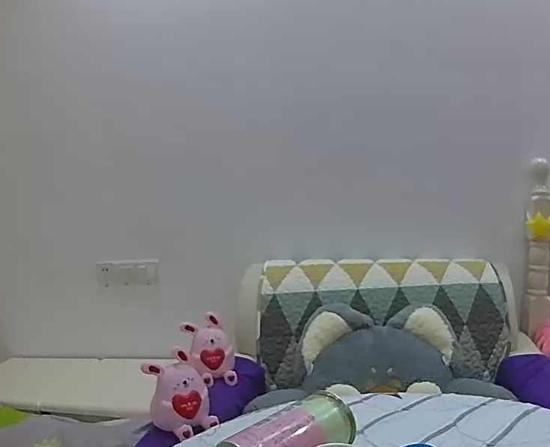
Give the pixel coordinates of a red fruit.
no red fruit in view
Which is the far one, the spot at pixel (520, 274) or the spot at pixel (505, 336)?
the spot at pixel (520, 274)
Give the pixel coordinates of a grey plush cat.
(377, 356)
